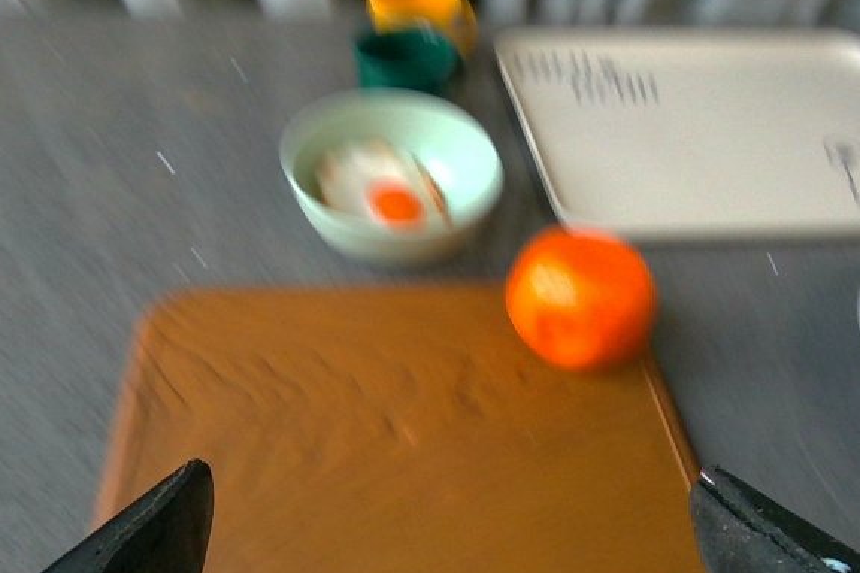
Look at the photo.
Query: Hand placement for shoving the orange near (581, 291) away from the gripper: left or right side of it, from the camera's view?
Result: Left
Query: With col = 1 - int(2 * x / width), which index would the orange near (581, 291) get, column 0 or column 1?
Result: Column 0
